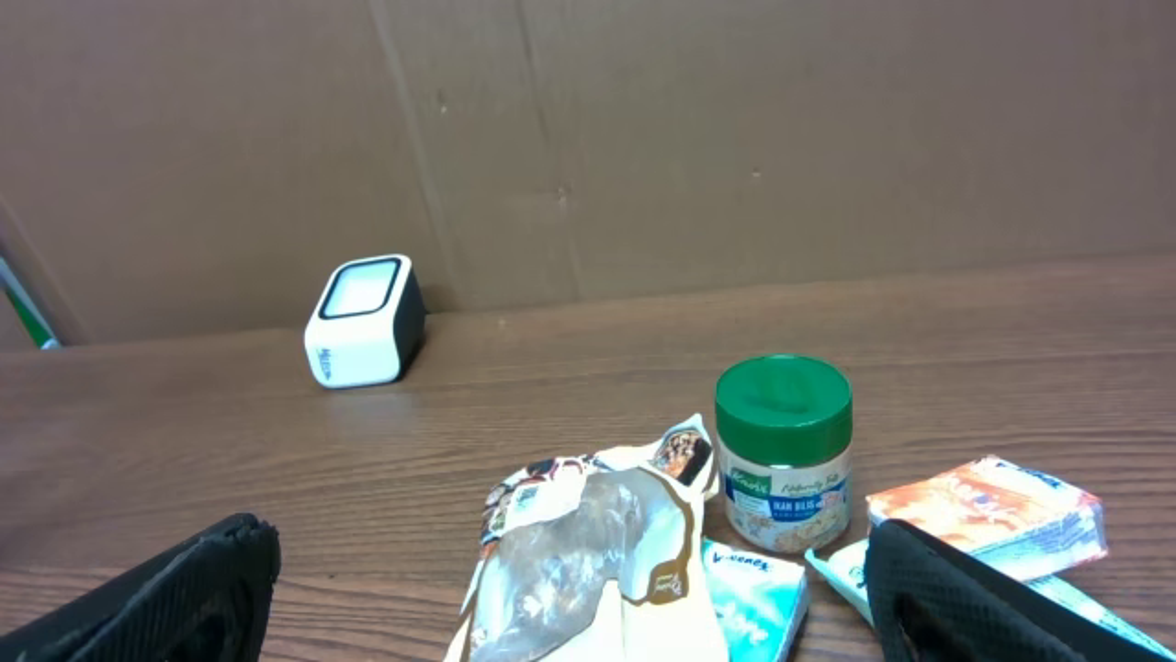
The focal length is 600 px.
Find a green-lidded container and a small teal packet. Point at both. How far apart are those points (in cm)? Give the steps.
Green-lidded container: at (781, 392), depth: about 29.3 cm
Small teal packet: at (757, 585), depth: about 26.1 cm
Offset across the image: about 8.4 cm
Depth offset = 29.3 - 26.1 = 3.2 cm
Distance = sqrt(offset across the image^2 + depth offset^2) = sqrt(8.4^2 + 3.2^2) = 9.0 cm
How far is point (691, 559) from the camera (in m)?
0.272
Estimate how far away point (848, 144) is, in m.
0.532
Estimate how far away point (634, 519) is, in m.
0.310
